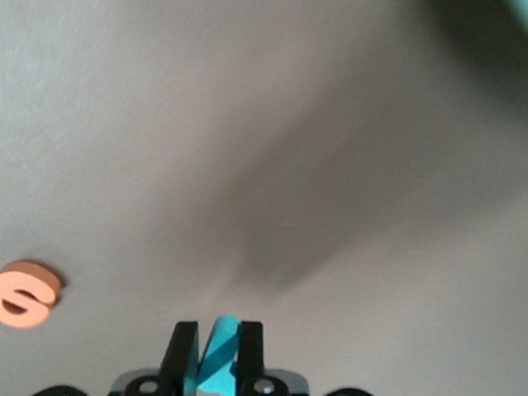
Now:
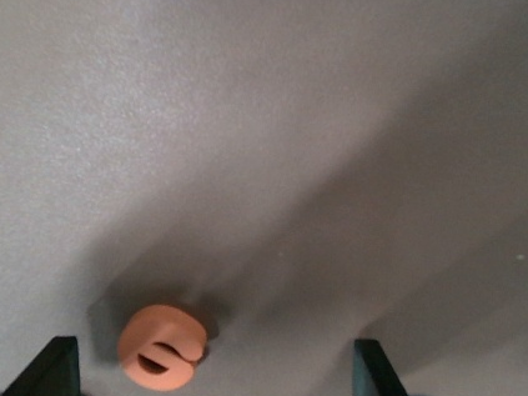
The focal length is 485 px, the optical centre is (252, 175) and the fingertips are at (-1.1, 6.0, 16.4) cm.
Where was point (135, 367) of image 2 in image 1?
[0, 310]
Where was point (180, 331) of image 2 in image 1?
[37, 281]
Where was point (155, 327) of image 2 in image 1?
[17, 278]
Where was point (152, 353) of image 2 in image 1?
[14, 298]
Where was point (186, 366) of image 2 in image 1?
[42, 308]
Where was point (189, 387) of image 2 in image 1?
[46, 325]
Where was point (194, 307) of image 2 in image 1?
[49, 262]
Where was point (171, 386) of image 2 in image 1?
[31, 324]
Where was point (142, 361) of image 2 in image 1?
[6, 305]
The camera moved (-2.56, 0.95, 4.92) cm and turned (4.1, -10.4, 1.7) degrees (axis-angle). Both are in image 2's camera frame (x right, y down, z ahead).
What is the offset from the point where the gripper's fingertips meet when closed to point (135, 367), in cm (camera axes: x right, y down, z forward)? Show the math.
Match in image 1: (0, 310)
Lens distortion: small
With the camera's turn undone = (0, 310) rotated by (-4.1, 10.4, -1.7) degrees = (103, 343)
Shift in x = 103 - 135 = -32 px
Pixels from centre = 103 - 252 = -149 px
Depth = (focal length * move right - pixels from centre * move ahead) / shift = (485 * (-2.56) - (-149) * 4.92) / (-32) = (-1241.6 - (-733.08)) / (-32) = -508.52 / (-32) = 15.9 cm
Right of the camera = (x - centre x) * depth / focal length = (135 - 252) * 15.9 / 485 = -3.8 cm
Down from the camera = (y - centre y) * depth / focal length = (367 - 175) * 15.9 / 485 = 6.3 cm
Offset = (right, down, depth) - fingertips = (-3.8, 6.3, 15.9) - (-1.1, 6.0, 16.4) = (-2.7, 0.3, -0.5) cm
Is that point where the fingertips would close? maybe
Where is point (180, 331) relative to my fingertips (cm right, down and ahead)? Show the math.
Match in image 1: (37, 281)
Lens distortion: small
With the camera's turn undone = (37, 281) rotated by (-4.1, 10.4, -1.7) degrees = (136, 315)
Shift in x = 136 - 180 = -44 px
Pixels from centre = 136 - 252 = -116 px
Depth = (focal length * move right - pixels from centre * move ahead) / shift = (485 * (-2.56) - (-116) * 4.92) / (-44) = (-1241.6 - (-570.72)) / (-44) = -670.88 / (-44) = 15.2 cm
Right of the camera = (x - centre x) * depth / focal length = (180 - 252) * 15.2 / 485 = -2.3 cm
Down from the camera = (y - centre y) * depth / focal length = (331 - 175) * 15.2 / 485 = 4.9 cm
Offset = (right, down, depth) - fingertips = (-2.3, 4.9, 15.2) - (-1.1, 6.0, 16.4) = (-1.2, -1.1, -1.2) cm
Is that point where the fingertips would close? maybe
